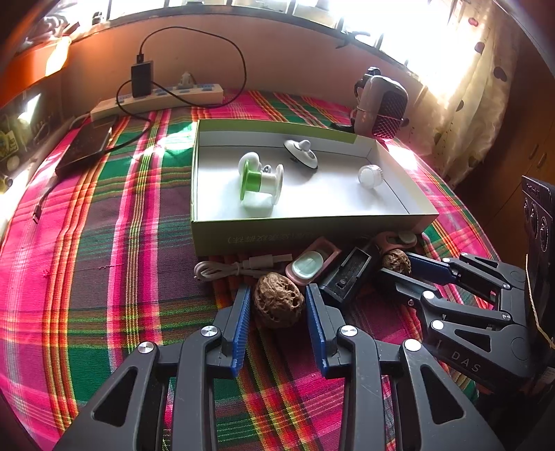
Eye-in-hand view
<question>Is the green box at [312, 229] or is the white knob at [301, 153] the farther one from the camera?</question>
<answer>the white knob</answer>
<question>Compute the depth difference, the spot at pixel [307, 145] minus the bright checked cloth at [121, 243].</question>
<answer>8.5 cm</answer>
<question>closer one? the spot at pixel [204, 124] / the black holder at [347, 274]</question>
<answer>the black holder at [347, 274]</answer>
